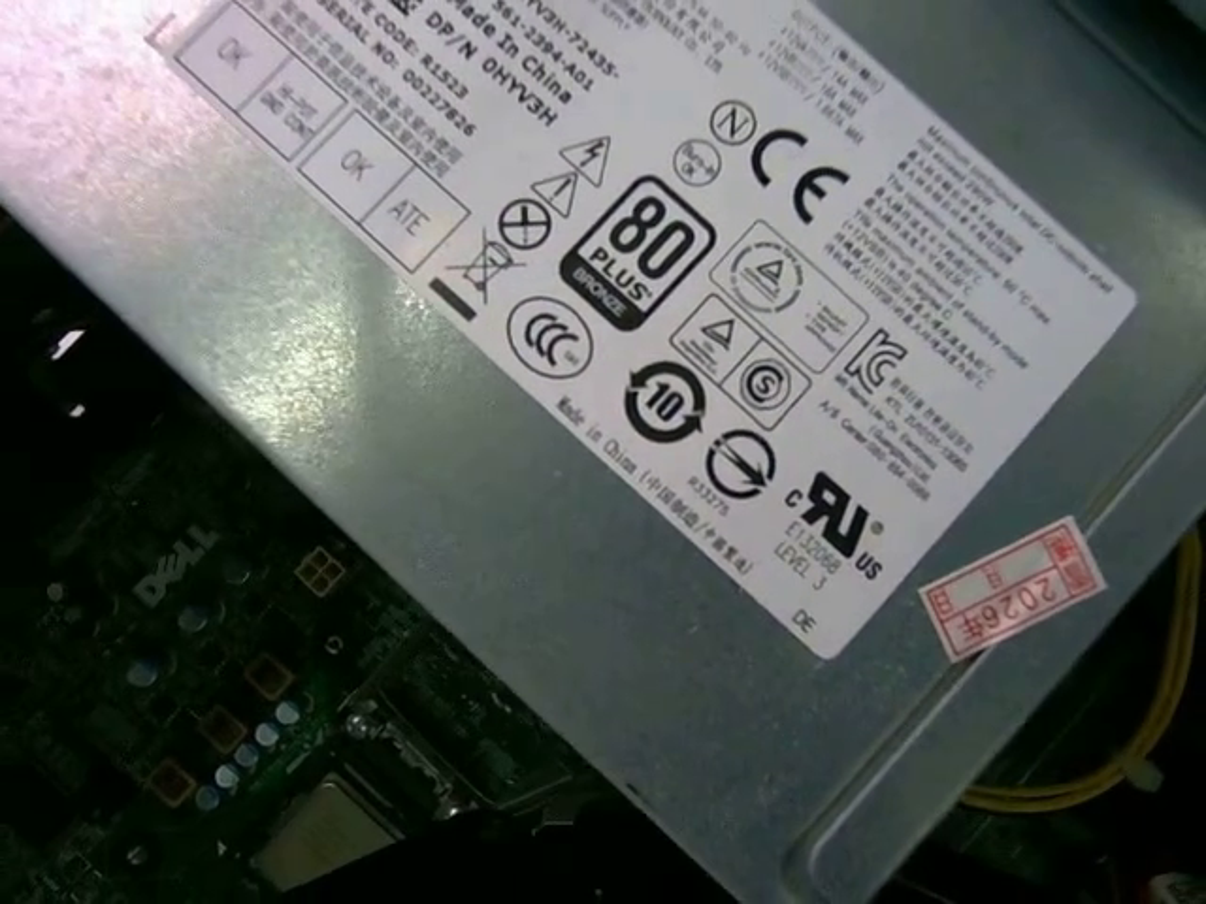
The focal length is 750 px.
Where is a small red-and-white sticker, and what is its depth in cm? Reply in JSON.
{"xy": [1027, 582], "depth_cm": 6.3}
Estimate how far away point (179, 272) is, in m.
0.06
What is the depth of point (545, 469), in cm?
6.3
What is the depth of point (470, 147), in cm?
6.4
